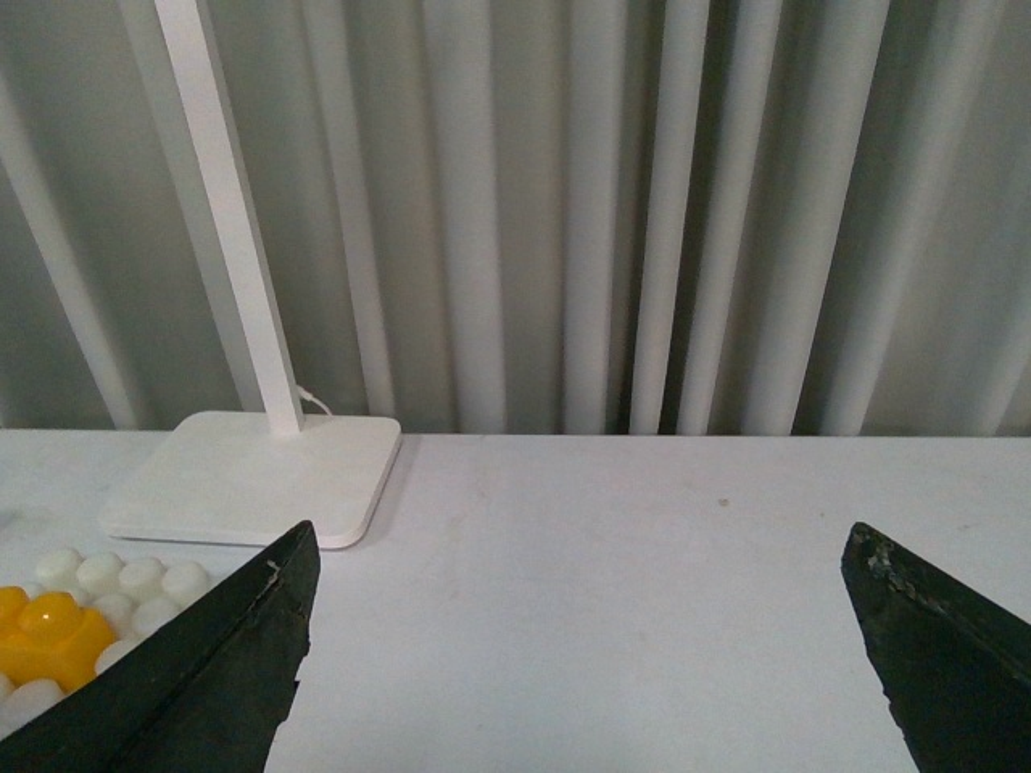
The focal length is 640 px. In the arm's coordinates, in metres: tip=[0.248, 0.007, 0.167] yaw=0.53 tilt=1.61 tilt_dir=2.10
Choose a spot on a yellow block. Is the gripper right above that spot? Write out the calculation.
Yellow block: pixel (49, 636)
Going straight down, the gripper lands: below the image
Gap right in the image ≈ -0.268 m
Gap up in the image ≈ 0.165 m
Image right, in the arm's axes = (cos(yaw), sin(yaw)) = (cos(0.53), sin(0.53)) = (0.863, 0.506)
Image up, in the arm's axes = (-sin(yaw), cos(yaw)) = (-0.506, 0.863)
Move = gap right × image right + gap up × image up = -0.268 × (0.863, 0.506) + 0.165 × (-0.506, 0.863) = (-0.315, 0.007) m
Goal = tip + move = (0.248, 0.007) + (-0.315, 0.007) = (-0.067, 0.014) m
Distance to move = √((-0.315)² + 0.007²) = 0.315 m
Lined up (within 0.02 m)? 0.315 ≥ 0.02, so no
